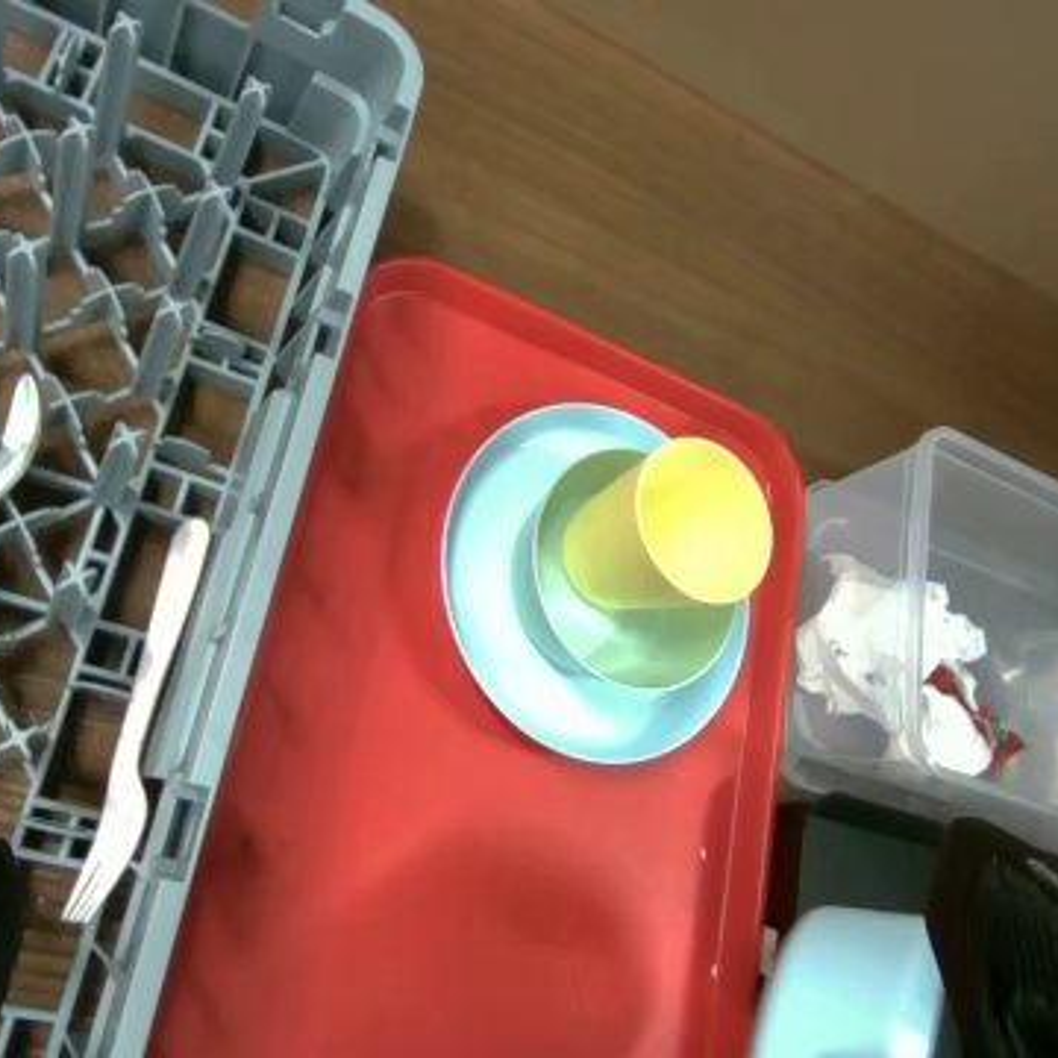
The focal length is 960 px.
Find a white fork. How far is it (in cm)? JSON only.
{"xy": [124, 818], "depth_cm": 35.3}
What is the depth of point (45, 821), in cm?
35.4
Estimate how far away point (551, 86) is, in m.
0.572
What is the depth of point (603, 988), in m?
0.453
